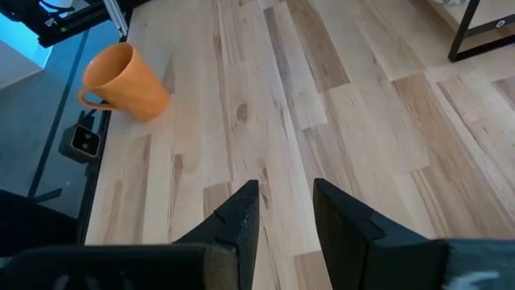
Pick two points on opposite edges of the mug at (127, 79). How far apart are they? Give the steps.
Actual size: about 9.2 cm
Edges: (120, 109), (135, 49)
Apparent size = sqrt((135 - 120)^2 + (109 - 49)^2) = 62 px
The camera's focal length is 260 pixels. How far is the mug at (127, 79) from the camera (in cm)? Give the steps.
Depth = focal length * actual size / apparent size = 260 * 9.2 / 62 = 38.6 cm
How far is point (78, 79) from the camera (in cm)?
235.4
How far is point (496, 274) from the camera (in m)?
0.036
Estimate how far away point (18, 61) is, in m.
2.614
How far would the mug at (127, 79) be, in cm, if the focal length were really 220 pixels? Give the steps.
Depth = focal length * actual size / apparent size = 220 * 9.2 / 62 = 32.6 cm
